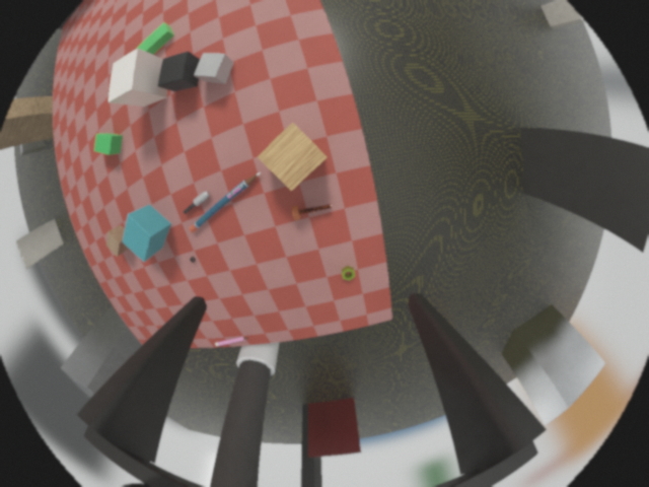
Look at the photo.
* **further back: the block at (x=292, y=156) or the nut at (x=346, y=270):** The nut.
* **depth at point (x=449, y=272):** 124.4 cm.
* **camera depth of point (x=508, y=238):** 116.2 cm.
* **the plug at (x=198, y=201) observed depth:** 26.7 cm.
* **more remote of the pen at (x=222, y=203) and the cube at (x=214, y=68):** The pen.
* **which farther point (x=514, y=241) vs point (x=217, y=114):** Point (x=514, y=241).
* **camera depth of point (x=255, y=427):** 25.9 cm.
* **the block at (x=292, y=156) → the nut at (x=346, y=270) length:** 18.4 cm.
